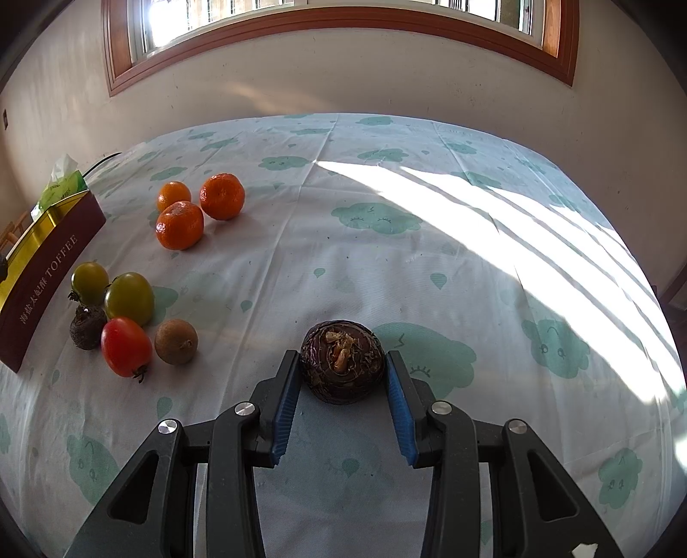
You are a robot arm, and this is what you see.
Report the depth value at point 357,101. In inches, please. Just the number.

22.0

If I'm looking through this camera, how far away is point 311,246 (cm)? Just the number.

18.2

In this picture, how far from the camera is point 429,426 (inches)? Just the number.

2.8

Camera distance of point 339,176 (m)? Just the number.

0.250

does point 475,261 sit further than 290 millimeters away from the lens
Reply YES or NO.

NO

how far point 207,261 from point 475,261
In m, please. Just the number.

0.196

